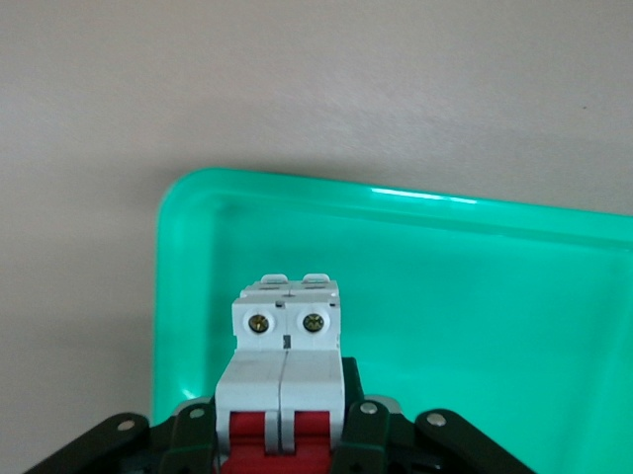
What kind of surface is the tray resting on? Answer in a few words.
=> A plain, light greyish-beige surface.
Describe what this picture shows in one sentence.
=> A black gripper holds a white two-pole circuit breaker with red parts over a green plastic tray on a plain light surface.
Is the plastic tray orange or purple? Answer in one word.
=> Green.
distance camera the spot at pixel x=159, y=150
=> 9.6 in
